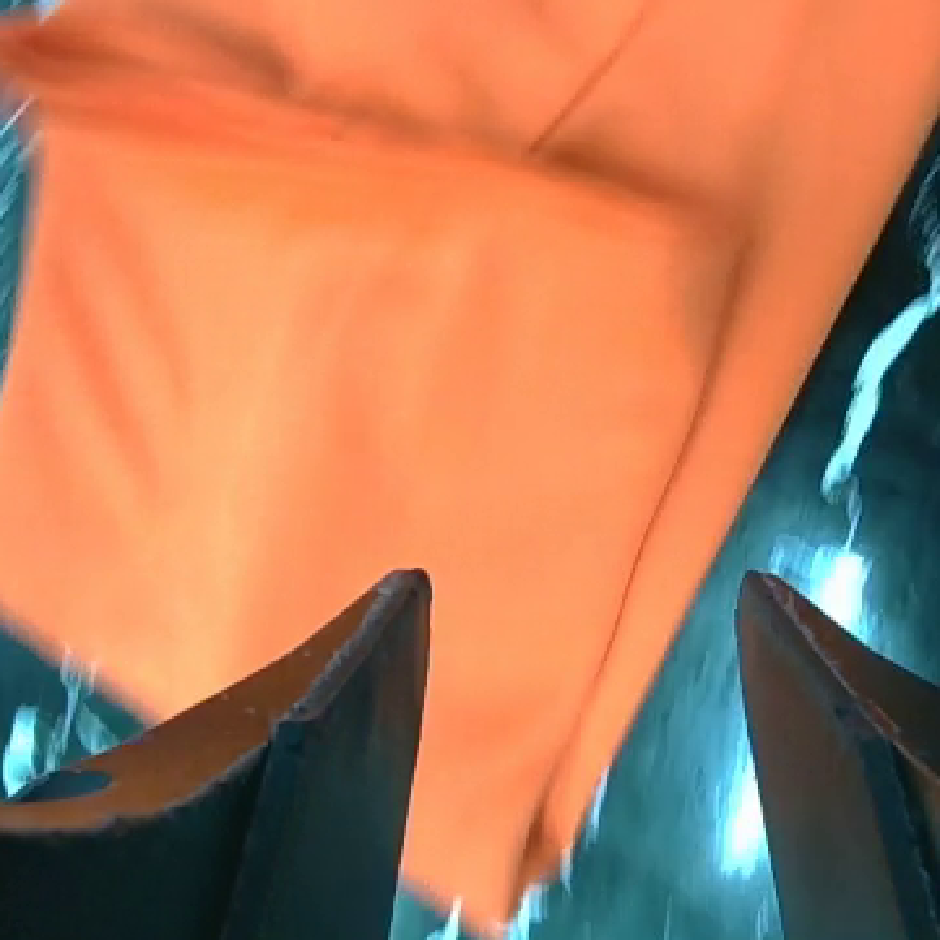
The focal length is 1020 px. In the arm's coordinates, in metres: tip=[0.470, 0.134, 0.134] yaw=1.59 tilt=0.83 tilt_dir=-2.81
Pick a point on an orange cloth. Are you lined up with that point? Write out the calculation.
Orange cloth: at (472, 154)
Going straight down, the gripper lands at: (719, 507)
Gap right in the image ≈ -0.052 m
Gap up in the image ≈ 0.082 m
Image right, in the arm's axes = (cos(yaw), sin(yaw)) = (cos(1.59), sin(1.59)) = (-0.019, 1.000)
Image up, in the arm's axes = (-sin(yaw), cos(yaw)) = (-1.000, -0.019)
Move = gap right × image right + gap up × image up = -0.052 × (-0.019, 1.000) + 0.082 × (-1.000, -0.019) = (-0.081, -0.054) m
Target = tip + move = (0.470, 0.134) + (-0.081, -0.054) = (0.389, 0.080) m
Length of the move = √((-0.081)² + (-0.054)²) = 0.097 m
Lined up (within 0.02 m)? 0.097 ≥ 0.02, so no
